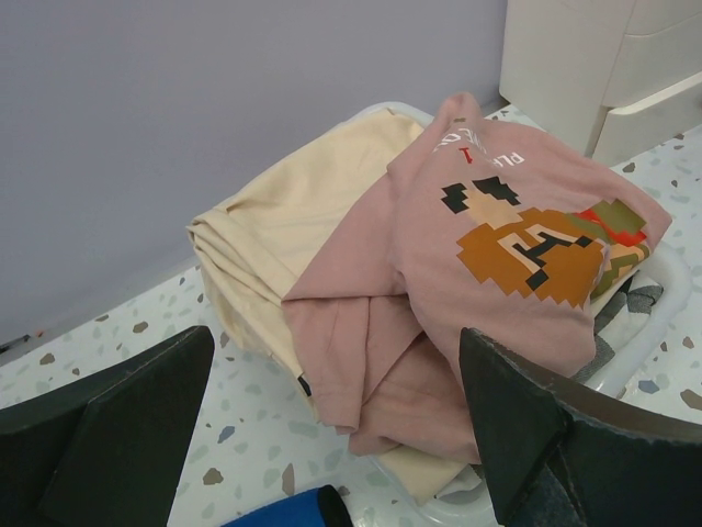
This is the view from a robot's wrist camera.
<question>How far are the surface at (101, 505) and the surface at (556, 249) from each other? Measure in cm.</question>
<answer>25.1 centimetres</answer>
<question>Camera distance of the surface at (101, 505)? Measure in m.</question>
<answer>0.084 metres</answer>
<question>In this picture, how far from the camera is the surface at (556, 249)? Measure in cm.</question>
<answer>25.8 centimetres</answer>
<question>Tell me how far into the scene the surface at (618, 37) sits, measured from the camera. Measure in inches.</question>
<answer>15.4 inches</answer>
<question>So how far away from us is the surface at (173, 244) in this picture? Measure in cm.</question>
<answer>53.9 centimetres</answer>
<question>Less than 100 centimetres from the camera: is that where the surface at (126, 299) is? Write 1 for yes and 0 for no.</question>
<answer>1</answer>
